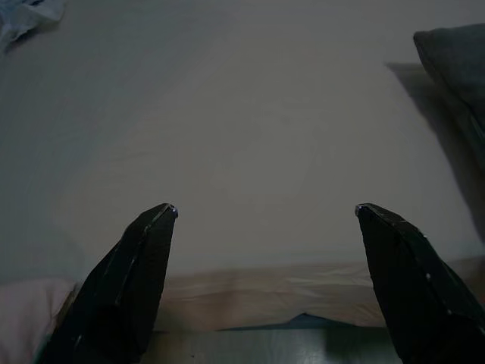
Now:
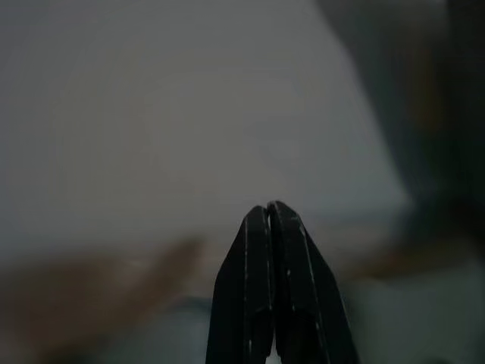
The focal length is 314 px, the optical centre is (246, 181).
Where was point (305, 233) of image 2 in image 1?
on the gripper
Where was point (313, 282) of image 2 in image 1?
on the gripper
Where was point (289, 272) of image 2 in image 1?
on the gripper
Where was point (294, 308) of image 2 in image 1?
on the gripper
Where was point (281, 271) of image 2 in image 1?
on the gripper
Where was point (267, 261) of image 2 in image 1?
on the gripper
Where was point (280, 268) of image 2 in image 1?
on the gripper
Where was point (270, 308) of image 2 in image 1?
on the gripper
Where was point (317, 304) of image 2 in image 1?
on the gripper
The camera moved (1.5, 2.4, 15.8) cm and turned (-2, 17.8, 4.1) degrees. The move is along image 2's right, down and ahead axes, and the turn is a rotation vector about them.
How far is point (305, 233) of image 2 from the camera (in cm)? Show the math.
Match in image 1: it moves with the camera, so can't triangulate
Depth by eye ≈ 8.7 cm
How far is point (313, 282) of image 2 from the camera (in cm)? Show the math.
Match in image 1: it moves with the camera, so can't triangulate
Depth by eye ≈ 7.2 cm
